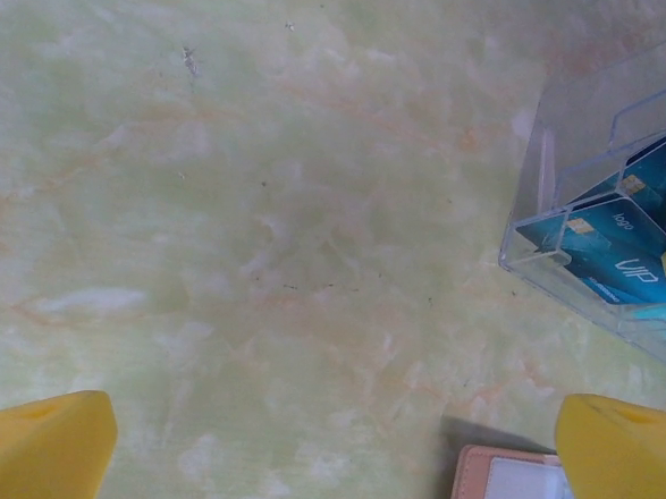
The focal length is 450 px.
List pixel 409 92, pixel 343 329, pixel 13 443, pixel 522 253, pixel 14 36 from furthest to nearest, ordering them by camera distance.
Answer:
pixel 522 253
pixel 409 92
pixel 343 329
pixel 14 36
pixel 13 443

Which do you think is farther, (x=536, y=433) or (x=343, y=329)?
(x=536, y=433)

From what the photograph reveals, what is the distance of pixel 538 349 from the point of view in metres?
0.230

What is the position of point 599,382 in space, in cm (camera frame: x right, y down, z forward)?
(15.0, 7.5, 25.1)

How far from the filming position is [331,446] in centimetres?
17.3

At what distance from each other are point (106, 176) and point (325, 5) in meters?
0.116

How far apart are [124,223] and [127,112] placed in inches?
1.49

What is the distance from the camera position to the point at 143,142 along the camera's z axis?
0.150m

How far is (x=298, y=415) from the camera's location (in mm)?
168

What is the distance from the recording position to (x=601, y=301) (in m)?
0.257

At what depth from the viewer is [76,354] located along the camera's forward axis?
13.6 centimetres

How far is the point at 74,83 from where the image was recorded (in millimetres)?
142

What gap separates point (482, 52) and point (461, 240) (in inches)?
3.97

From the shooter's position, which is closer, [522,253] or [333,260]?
[333,260]

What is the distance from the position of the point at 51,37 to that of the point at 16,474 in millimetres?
133

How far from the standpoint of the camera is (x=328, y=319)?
17.7cm

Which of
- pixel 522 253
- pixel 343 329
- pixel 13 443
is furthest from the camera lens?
pixel 522 253

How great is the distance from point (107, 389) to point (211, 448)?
0.040 metres

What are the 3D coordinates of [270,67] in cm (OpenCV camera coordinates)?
(-2.5, -7.2, 17.4)

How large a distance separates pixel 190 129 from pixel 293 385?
10.1 cm

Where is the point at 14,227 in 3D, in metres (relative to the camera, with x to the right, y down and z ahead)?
(-0.096, -0.007, 0.132)

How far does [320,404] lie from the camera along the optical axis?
17.2 centimetres
